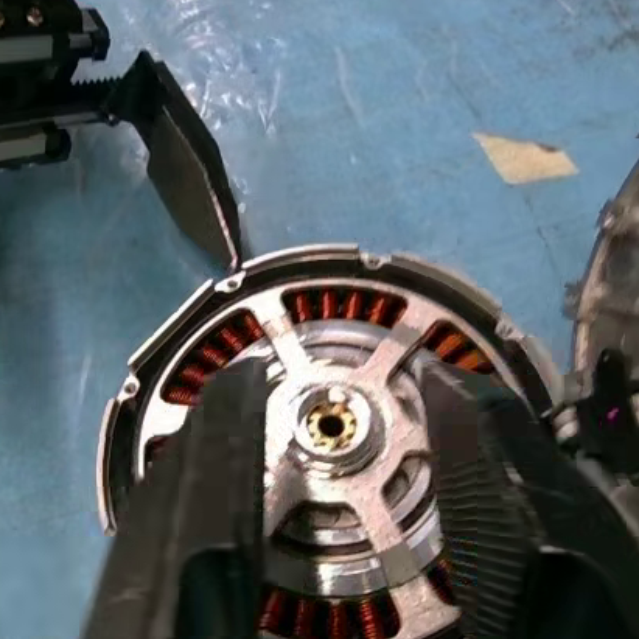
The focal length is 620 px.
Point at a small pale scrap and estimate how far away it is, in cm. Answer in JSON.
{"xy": [521, 164], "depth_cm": 20.2}
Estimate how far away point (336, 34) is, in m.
0.25
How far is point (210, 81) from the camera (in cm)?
24.4
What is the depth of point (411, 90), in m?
0.23
